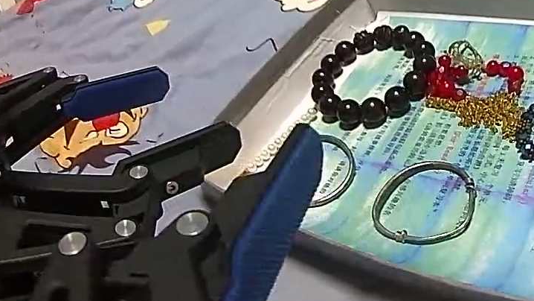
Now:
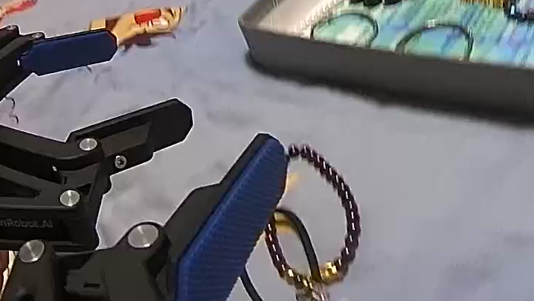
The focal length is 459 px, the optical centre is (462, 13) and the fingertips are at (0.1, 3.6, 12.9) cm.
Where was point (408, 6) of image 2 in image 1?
[393, 130]
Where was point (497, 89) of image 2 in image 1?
[507, 299]
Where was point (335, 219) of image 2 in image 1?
out of view
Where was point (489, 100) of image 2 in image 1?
out of view
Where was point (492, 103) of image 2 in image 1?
out of view
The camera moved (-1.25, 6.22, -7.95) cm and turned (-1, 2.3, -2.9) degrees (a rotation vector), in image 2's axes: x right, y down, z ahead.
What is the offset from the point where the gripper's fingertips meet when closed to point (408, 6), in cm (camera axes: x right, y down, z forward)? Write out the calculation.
Match in image 1: (393, 130)
Lens distortion: small
Without the rotation = (393, 130) rotated by (1, -2.3, 2.9) degrees = (369, 118)
Parallax in y = 118 - 6 = 112 px
Pixels from centre = 118 - 13 = 105 px
Depth = (focal length * move down - pixels from centre * move ahead) / parallax = (459 * 6.22 - 105 * (-7.95)) / 112 = (2854.98 - (-834.75)) / 112 = 3689.73 / 112 = 32.9 cm
Right of the camera = (x - centre x) * depth / focal length = (408 - 462) * 32.9 / 459 = -3.9 cm
Down from the camera = (y - centre y) * depth / focal length = (6 - 13) * 32.9 / 459 = -0.5 cm
Offset = (right, down, depth) - fingertips = (-3.9, -0.5, 32.9) - (0.1, 3.6, 12.9) = (-4.0, -4.1, 20.0) cm
If I closed now, would that point be between the fingertips? no
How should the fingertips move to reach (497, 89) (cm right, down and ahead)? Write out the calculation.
Match in image 1: (507, 299)
Lens distortion: too large to triangulate
Estimated depth: about 21.0 cm
Right of the camera = (x - centre x) * depth / focal length = (497 - 462) * 21.0 / 459 = 1.6 cm
Down from the camera = (y - centre y) * depth / focal length = (89 - 13) * 21.0 / 459 = 3.5 cm
Offset = (right, down, depth) - fingertips = (1.6, 3.5, 21.0) - (0.1, 3.6, 12.9) = (1.5, -0.1, 8.1) cm
If I closed now, would that point be between the fingertips? no
